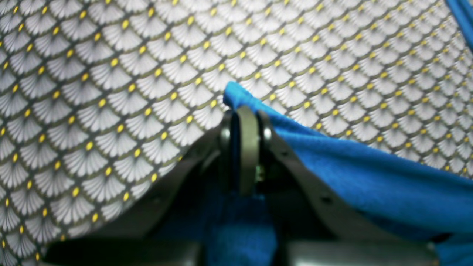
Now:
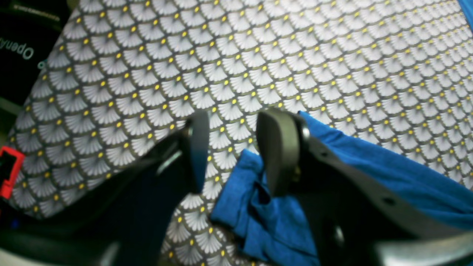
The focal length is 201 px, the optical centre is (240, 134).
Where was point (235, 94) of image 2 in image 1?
[138, 144]
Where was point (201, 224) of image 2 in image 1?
out of view
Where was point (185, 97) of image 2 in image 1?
[60, 167]
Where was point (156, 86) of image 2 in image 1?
[14, 160]
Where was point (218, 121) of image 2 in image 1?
[118, 189]
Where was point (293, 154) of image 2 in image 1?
moved
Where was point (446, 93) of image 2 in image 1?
[413, 79]
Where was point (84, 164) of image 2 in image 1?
out of view
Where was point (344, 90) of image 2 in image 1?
[288, 105]
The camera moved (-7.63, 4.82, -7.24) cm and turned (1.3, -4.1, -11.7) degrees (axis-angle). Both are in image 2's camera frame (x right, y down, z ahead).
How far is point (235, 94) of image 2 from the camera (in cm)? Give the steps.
Match in image 1: (138, 144)
Lens distortion: small
Without the rotation = (138, 144) rotated by (-1.3, 4.1, 11.7) degrees = (155, 129)
Parallax in x = 155 - 235 = -80 px
Pixels from centre = 155 - 240 = -85 px
Depth = (focal length · move right - pixels from centre · move ahead) / parallax = (201 · (-7.63) - (-85) · (-7.24)) / (-80) = (-1533.63 - 615.4) / (-80) = -2149.03 / (-80) = 26.9 cm
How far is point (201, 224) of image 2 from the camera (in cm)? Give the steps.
Match in image 1: out of view, so can't triangulate
Depth ≈ 24.3 cm
